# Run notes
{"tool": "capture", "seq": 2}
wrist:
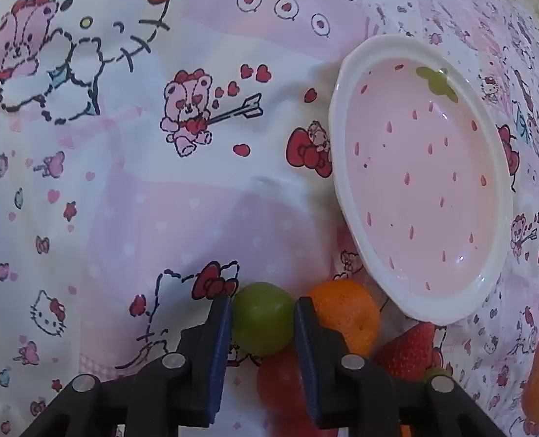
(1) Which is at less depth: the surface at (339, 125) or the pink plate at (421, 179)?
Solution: The surface at (339, 125) is closest.
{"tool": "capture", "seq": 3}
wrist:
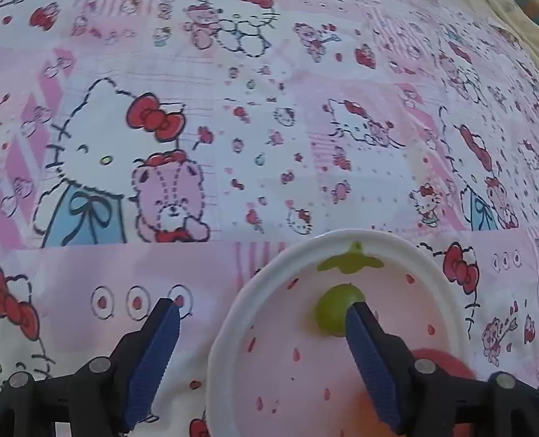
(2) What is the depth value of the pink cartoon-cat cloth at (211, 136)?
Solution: Its depth is about 8 inches.
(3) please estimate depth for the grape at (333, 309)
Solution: Its depth is about 7 inches.
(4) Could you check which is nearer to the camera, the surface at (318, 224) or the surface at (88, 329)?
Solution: The surface at (88, 329) is in front.
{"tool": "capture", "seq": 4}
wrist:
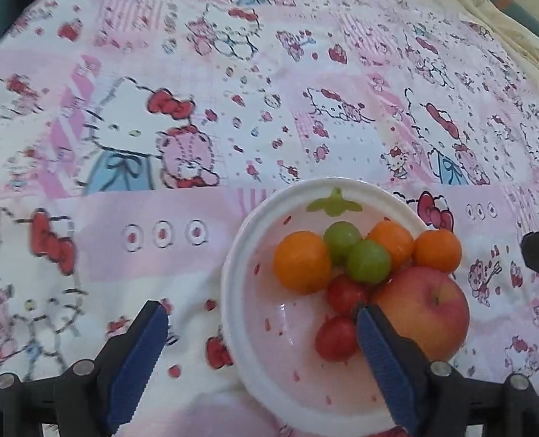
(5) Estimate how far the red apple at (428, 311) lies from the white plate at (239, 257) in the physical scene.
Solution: Somewhere around 5 inches.
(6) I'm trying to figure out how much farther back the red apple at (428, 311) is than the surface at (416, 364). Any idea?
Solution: Roughly 3 inches farther from the camera.
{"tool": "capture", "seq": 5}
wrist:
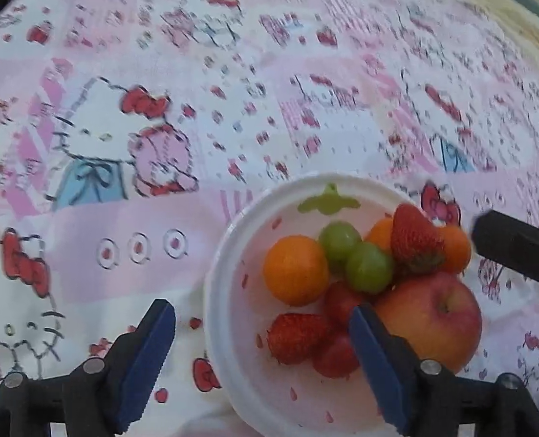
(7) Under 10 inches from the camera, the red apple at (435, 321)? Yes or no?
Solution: yes
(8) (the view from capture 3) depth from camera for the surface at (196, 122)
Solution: 8 inches, roughly.
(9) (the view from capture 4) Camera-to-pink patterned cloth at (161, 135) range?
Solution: Roughly 9 inches.
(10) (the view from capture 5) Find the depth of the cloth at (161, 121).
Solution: About 8 inches from the camera.
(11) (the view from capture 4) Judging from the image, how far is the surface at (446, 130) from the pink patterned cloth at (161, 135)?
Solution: Straight line: 13 inches.
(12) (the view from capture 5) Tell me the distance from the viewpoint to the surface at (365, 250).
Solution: The surface at (365, 250) sits about 7 inches away.
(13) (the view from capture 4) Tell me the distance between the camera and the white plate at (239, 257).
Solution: That's 8 inches.
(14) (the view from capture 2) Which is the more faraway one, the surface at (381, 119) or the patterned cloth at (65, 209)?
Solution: The surface at (381, 119), by depth.
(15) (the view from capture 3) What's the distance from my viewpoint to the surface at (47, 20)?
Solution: I'd say 6 inches.
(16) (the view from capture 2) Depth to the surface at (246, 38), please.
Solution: It's 6 inches away.
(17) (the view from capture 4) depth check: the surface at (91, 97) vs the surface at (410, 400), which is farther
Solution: The surface at (91, 97) is the farther one.
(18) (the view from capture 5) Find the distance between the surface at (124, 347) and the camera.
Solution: Maybe 3 inches.
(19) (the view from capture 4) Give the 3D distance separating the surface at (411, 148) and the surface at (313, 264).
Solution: Approximately 7 inches.
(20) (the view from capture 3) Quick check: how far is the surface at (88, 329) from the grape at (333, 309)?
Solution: It's about 6 inches.
